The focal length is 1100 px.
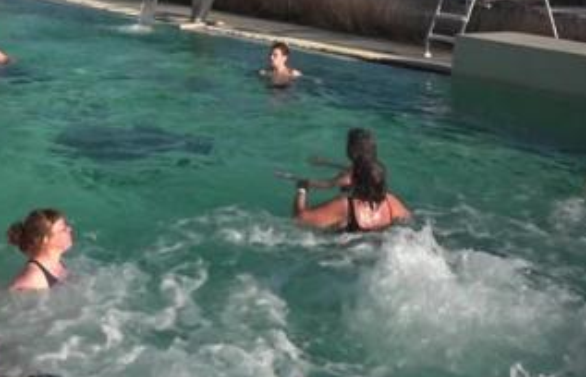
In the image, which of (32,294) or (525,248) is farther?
(525,248)

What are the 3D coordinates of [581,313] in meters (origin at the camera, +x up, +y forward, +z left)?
(-0.71, 6.58, -1.63)

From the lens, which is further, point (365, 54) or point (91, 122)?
point (365, 54)

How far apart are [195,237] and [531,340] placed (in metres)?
2.49

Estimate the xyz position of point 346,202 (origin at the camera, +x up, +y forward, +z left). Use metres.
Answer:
(-0.09, 7.56, -0.36)

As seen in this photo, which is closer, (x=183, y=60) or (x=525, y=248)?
(x=525, y=248)

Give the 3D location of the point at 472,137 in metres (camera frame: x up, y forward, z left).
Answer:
(0.50, 10.96, -1.72)

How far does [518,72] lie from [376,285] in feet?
21.4

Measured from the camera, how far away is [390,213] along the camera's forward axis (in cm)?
764

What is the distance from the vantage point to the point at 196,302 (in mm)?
6493

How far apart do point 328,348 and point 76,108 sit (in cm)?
621

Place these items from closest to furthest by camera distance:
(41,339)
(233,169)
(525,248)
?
(41,339), (525,248), (233,169)

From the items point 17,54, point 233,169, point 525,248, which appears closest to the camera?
point 525,248

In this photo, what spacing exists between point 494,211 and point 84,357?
4.07m

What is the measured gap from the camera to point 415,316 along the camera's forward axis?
637 centimetres

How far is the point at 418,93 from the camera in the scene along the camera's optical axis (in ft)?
41.5

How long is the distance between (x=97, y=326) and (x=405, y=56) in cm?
892

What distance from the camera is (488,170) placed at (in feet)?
32.4

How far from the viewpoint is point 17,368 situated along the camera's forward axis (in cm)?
538

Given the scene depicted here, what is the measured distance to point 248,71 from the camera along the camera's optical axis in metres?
13.4

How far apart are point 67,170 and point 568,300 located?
171 inches

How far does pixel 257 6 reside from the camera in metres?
17.6

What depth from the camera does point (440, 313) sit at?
20.9ft
